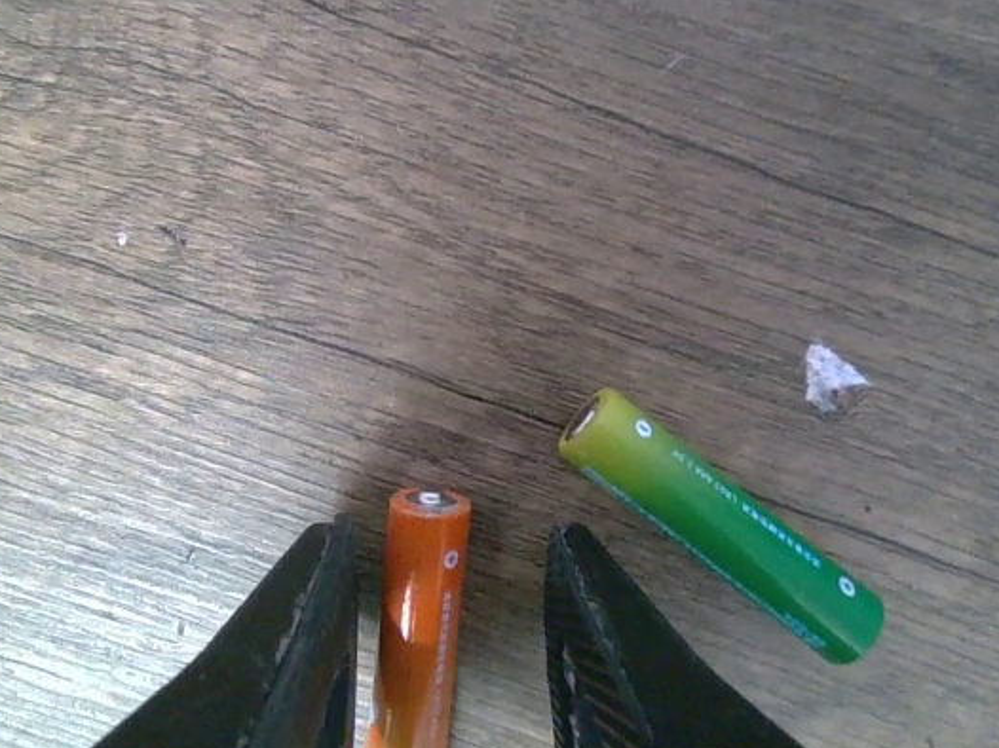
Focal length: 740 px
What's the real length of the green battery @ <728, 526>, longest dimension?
Maybe 0.043 meters.
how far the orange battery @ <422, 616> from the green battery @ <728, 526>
The distance is about 0.038 meters.
